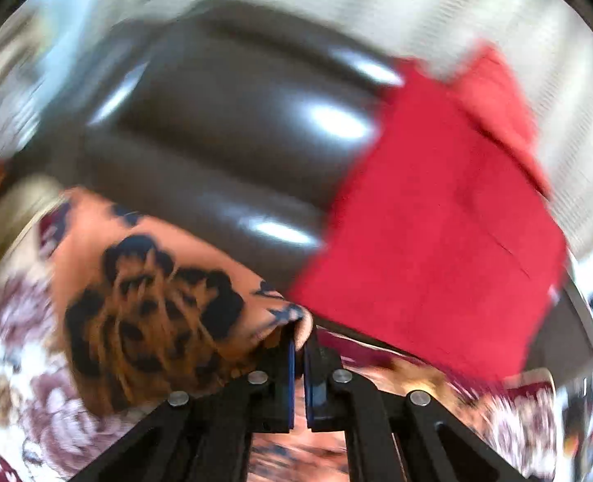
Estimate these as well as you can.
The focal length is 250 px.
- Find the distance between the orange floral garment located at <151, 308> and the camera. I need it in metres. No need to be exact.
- 0.10 m
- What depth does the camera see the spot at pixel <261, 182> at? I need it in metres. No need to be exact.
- 0.39 m
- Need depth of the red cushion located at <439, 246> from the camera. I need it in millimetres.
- 420 mm
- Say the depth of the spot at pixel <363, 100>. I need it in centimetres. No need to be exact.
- 38 cm
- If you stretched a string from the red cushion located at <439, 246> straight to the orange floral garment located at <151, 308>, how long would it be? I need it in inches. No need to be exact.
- 18 in
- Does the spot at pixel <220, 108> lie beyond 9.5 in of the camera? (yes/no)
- yes
